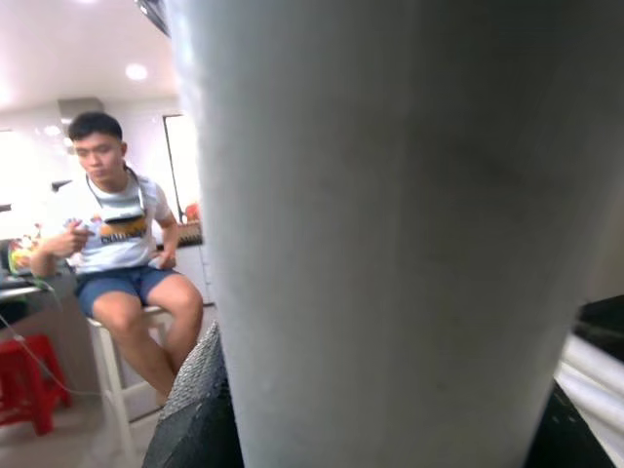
**Question:** Need depth of the surface at (402, 22) from the camera. Measure in centimeters.
**Answer:** I'd estimate 4.2 cm.

**Question:** Is the gap between the camera and the surface at (417, 315) smaller than 3 cm?
**Answer:** no

**Question:** How far into the scene is the surface at (427, 180), counting from the camera in centimeters?
**Answer:** Looks like 4.7 cm.

**Question:** What is the depth value of the surface at (378, 71) in centimeters?
**Answer:** Maybe 4.4 cm.

**Question:** Looking at this photo, what's the depth of the surface at (512, 227) in centimeters?
**Answer:** It's about 4.9 cm away.

**Question:** Work out how far the surface at (427, 180) is from the surface at (378, 71). Measure in centimeters.
**Answer:** My estimate is 1.4 cm.

**Question:** Taking depth into account, what's the distance between the surface at (354, 380) and the surface at (512, 227) in centimeters?
**Answer:** Approximately 3.0 cm.

**Question:** how far is the surface at (402, 22) from the surface at (243, 448) in real life
Measure in centimeters.
**Answer:** Around 6.3 cm.

